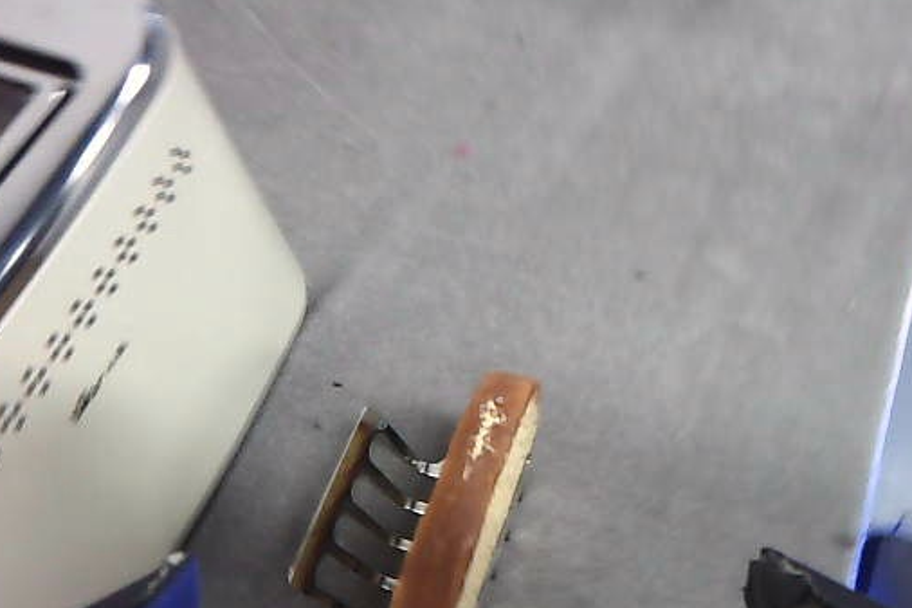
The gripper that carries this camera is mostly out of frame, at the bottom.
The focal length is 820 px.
Is 100mm more than the distance from the fingertips to the toaster at x=49, y=396?
no

Tell me the sideways offset of the bread at x=460, y=538 relative to the end effector. Give it in mm.
left: 5mm

How far ahead of the fingertips, in the direction they point, is the bread at x=460, y=538? Give it in mm.
103mm

